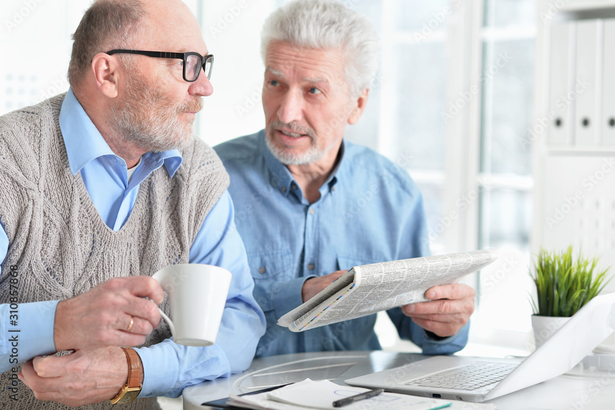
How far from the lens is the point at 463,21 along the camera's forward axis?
300 centimetres

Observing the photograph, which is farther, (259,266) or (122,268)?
(259,266)

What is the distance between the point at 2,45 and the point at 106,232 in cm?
178

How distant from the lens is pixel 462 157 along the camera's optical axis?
3080 mm

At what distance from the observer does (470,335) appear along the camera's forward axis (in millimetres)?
3115

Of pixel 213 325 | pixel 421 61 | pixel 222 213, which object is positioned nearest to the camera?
pixel 213 325

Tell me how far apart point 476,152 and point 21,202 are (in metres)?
2.45

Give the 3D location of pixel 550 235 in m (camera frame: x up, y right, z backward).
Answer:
(-0.11, 0.92, -2.18)

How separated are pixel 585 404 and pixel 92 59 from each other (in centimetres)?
113

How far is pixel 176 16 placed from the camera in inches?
47.5

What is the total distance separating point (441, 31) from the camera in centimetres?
312

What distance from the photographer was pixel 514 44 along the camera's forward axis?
306cm

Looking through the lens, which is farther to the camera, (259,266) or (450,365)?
(259,266)

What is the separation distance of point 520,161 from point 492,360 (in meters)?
2.09

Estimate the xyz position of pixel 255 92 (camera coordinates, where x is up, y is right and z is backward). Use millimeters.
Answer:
(701, -325, -3621)

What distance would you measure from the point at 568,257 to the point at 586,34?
1168 mm

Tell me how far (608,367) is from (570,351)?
21 cm

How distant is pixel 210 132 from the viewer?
3.62 metres

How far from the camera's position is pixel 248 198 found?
1599mm

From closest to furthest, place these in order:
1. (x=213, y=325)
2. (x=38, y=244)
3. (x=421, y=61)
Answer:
(x=213, y=325), (x=38, y=244), (x=421, y=61)

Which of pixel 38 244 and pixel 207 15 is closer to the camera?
pixel 38 244

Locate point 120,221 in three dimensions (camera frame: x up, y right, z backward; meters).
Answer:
(-0.04, -0.39, -1.20)

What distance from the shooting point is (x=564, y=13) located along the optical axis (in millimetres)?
2211
